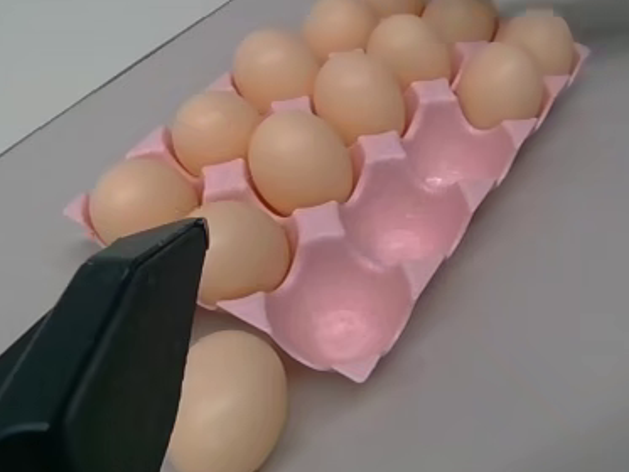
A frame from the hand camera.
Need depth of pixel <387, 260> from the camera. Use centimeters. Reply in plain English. The estimated depth of pixel <387, 260> from the camera is 25.4 cm.
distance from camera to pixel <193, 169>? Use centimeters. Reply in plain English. Pixel <193, 169> lies at roughly 26.7 cm from the camera.
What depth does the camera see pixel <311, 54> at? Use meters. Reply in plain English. Seen from the camera, pixel <311, 54> lies at a depth of 0.300 m.
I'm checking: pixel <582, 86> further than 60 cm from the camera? no
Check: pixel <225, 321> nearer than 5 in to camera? no
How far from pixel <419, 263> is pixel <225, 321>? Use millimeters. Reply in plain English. Pixel <419, 263> lies at a distance from pixel <225, 321> of about 75 mm.
